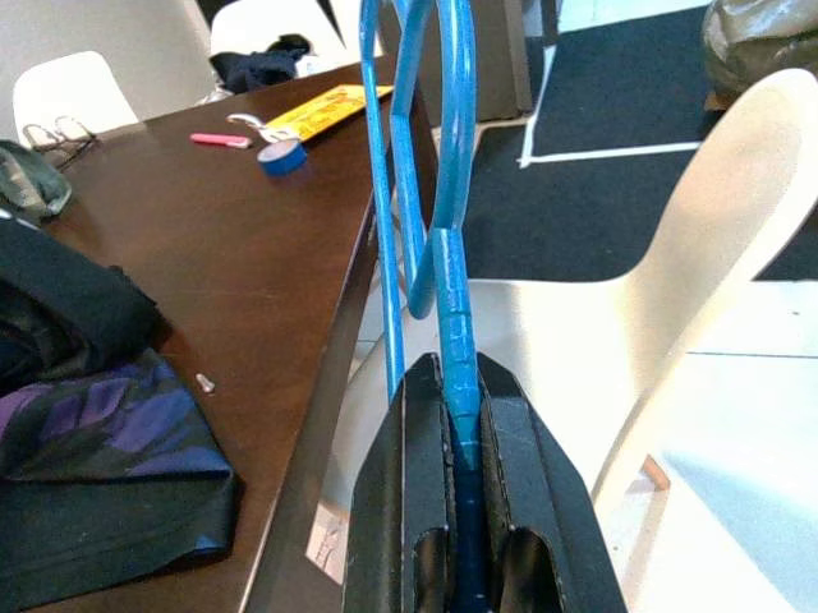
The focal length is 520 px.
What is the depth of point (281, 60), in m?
1.141
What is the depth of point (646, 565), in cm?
81.5
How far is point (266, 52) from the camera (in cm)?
116.7
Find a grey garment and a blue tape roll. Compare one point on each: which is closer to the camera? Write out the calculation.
Grey garment: at (773, 31), depth ≈ 135.3 cm
Blue tape roll: at (283, 156), depth ≈ 57.2 cm
Comparison: 57.2 < 135.3
Closer: blue tape roll
